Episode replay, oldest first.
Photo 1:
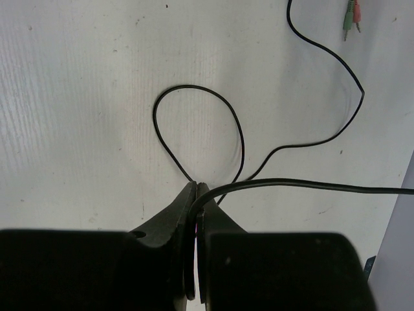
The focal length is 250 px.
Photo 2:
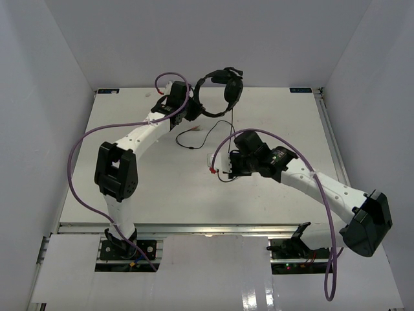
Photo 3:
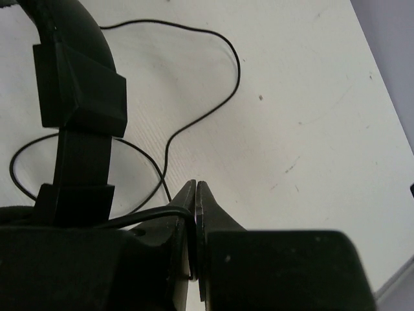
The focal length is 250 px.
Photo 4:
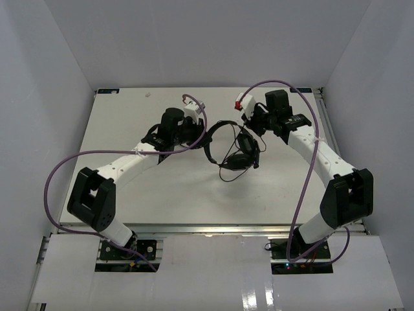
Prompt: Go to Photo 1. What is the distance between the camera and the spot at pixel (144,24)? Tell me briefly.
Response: 23.7 centimeters or so.

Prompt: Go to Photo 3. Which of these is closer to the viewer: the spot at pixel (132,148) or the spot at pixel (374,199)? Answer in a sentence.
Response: The spot at pixel (132,148) is closer to the camera.

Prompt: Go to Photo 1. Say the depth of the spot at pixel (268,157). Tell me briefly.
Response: About 35.1 centimeters.

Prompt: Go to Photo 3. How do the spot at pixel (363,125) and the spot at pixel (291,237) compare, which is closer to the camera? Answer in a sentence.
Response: The spot at pixel (291,237) is nearer.

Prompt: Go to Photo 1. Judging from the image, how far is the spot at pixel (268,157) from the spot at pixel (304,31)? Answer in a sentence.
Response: The distance is about 16.4 centimeters.

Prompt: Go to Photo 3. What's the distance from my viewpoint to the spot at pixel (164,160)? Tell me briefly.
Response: 31.9 centimeters, roughly.

